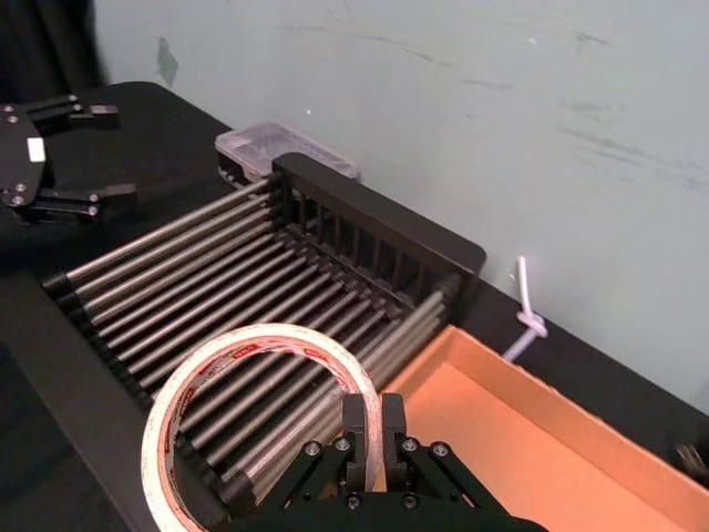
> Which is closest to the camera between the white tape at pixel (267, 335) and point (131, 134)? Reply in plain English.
Of the white tape at pixel (267, 335) and point (131, 134), the one in front from the camera's view is the white tape at pixel (267, 335).
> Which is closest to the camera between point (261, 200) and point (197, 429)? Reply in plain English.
Of point (261, 200) and point (197, 429), the one in front from the camera's view is point (197, 429).
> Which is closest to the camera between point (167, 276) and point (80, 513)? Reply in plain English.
Of point (167, 276) and point (80, 513), the one in front from the camera's view is point (80, 513).
